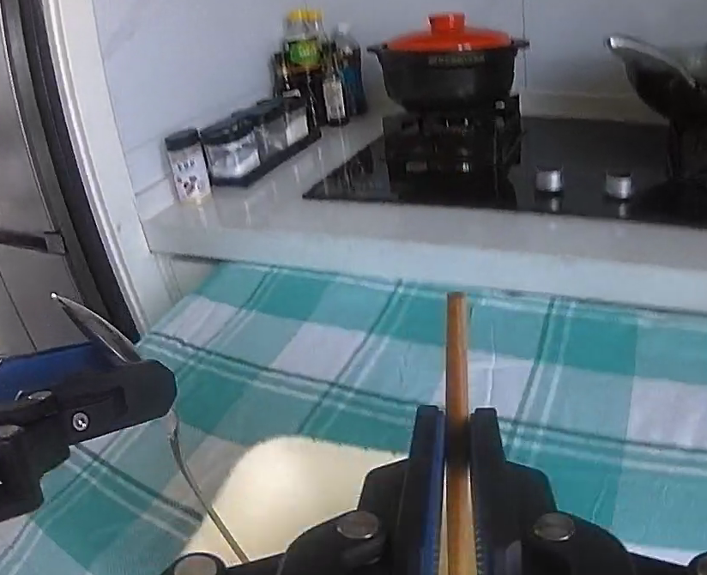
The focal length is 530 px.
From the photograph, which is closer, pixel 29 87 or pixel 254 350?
pixel 254 350

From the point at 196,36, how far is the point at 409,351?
2.173ft

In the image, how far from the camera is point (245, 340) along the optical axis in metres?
0.574

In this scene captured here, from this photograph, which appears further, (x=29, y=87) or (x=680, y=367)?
(x=29, y=87)

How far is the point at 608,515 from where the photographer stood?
12.39 inches

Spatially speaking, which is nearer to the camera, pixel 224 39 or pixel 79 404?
pixel 79 404

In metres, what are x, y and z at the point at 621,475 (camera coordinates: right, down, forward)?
(0.196, 0.144, 0.341)

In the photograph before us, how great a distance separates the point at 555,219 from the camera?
1.886 feet

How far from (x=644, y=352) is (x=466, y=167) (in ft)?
1.297

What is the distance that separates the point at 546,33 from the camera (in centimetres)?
88.7

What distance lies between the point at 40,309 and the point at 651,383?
1153mm

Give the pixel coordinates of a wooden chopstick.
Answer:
[456,366]

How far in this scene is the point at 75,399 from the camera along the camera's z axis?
0.139 m

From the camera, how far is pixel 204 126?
87.8cm

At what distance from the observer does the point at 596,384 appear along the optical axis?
1.388 ft

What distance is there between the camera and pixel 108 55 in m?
0.658

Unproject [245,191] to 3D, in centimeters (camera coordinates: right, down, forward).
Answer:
(-17.2, -14.7, 80.7)

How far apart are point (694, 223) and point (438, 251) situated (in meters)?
0.305
